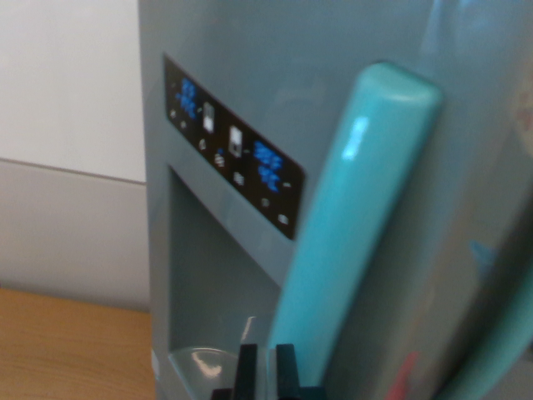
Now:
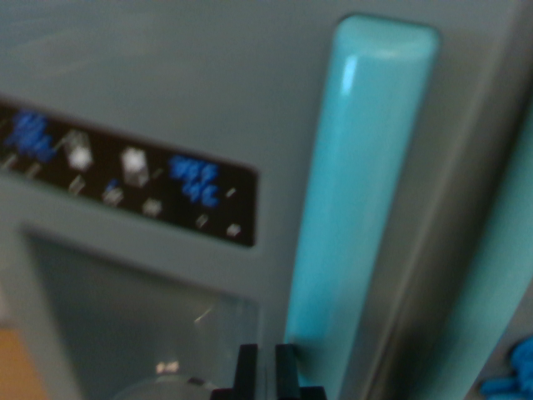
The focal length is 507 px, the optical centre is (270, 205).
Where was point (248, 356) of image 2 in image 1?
on the gripper
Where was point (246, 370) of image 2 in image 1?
on the gripper
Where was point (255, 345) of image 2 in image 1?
on the gripper
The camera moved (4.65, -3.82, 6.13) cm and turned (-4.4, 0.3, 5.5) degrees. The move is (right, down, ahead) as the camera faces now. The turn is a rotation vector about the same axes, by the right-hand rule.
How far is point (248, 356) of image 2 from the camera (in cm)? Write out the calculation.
Same point in image 1: it moves with the camera, so can't triangulate
Depth: about 14.1 cm
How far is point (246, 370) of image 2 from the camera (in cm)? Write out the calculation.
Same point in image 1: it moves with the camera, so can't triangulate
Depth: about 13.1 cm
